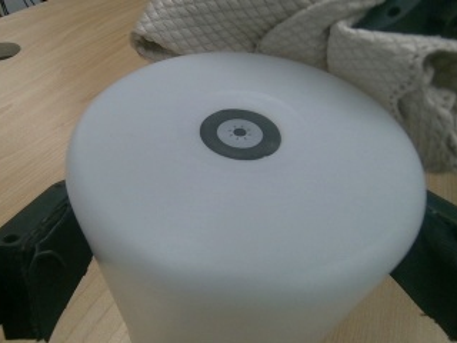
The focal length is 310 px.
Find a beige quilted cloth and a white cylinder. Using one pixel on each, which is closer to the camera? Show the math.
Beige quilted cloth: at (427, 75), depth ≈ 7.7 cm
White cylinder: at (249, 215), depth ≈ 5.5 cm
Depths: 5.5 < 7.7
Closer to the camera: white cylinder
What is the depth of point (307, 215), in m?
0.055
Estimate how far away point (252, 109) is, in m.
0.072
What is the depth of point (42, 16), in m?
0.430
